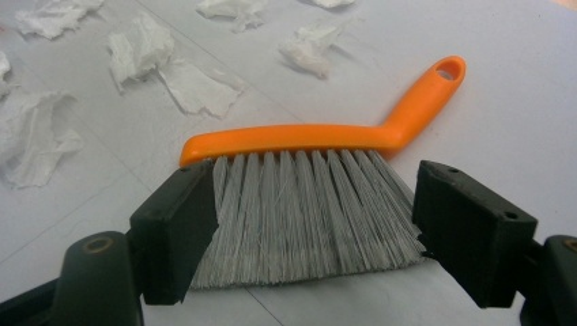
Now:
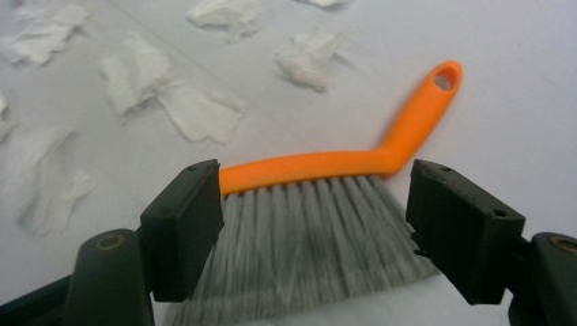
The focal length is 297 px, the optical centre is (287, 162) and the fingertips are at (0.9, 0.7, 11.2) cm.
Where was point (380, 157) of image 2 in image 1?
[380, 134]
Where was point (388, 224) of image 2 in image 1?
[388, 202]
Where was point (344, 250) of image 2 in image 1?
[339, 222]
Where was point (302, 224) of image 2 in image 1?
[294, 192]
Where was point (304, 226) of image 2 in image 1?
[296, 194]
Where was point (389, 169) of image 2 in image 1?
[390, 145]
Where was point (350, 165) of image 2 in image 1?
[348, 138]
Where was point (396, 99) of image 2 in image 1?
[399, 89]
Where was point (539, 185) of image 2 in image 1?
[552, 179]
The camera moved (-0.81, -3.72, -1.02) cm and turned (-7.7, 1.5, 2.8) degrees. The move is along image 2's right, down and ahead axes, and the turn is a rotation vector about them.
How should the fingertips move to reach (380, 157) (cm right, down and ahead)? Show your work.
Same point in image 1: (380, 134)
Lens distortion: small
Without the rotation = (380, 134) rotated by (7.7, -1.5, -2.8) degrees = (371, 89)
Parallax in y = 89 − 157 = -68 px
Pixels from centre = 89 − 162 = -73 px
Depth = (focal length × move down − pixels from centre × move ahead) / parallax = (297 × (-3.72) − (-73) × (-1.02)) / (-68) = (-1104.84 − 74.46) / (-68) = -1179.3 / (-68) = 17.3 cm
Right of the camera = (x − centre x) × depth / focal length = (380 − 287) × 17.3 / 297 = 5.4 cm
Down from the camera = (y − centre y) × depth / focal length = (157 − 162) × 17.3 / 297 = -0.3 cm
From the fingertips = (right, down, depth) − fingertips = (5.4, -0.3, 17.3) − (0.9, 0.7, 11.2) = (4.5, -1.0, 6.1) cm
Between the fingers? no
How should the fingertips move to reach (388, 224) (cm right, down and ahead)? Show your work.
Same point in image 1: (388, 202)
Lens distortion: small
Without the rotation = (388, 202) rotated by (7.7, -1.5, -2.8) degrees = (379, 157)
Parallax in y = 157 − 224 = -67 px
Pixels from centre = 157 − 162 = -5 px
Depth = (focal length × move down − pixels from centre × move ahead) / parallax = (297 × (-3.72) − (-5) × (-1.02)) / (-67) = (-1104.84 − 5.1) / (-67) = -1109.94 / (-67) = 16.6 cm
Right of the camera = (x − centre x) × depth / focal length = (388 − 287) × 16.6 / 297 = 5.6 cm
Down from the camera = (y − centre y) × depth / focal length = (224 − 162) × 16.6 / 297 = 3.5 cm
From the fingertips = (right, down, depth) − fingertips = (5.6, 3.5, 16.6) − (0.9, 0.7, 11.2) = (4.7, 2.8, 5.4) cm
Between the fingers? no
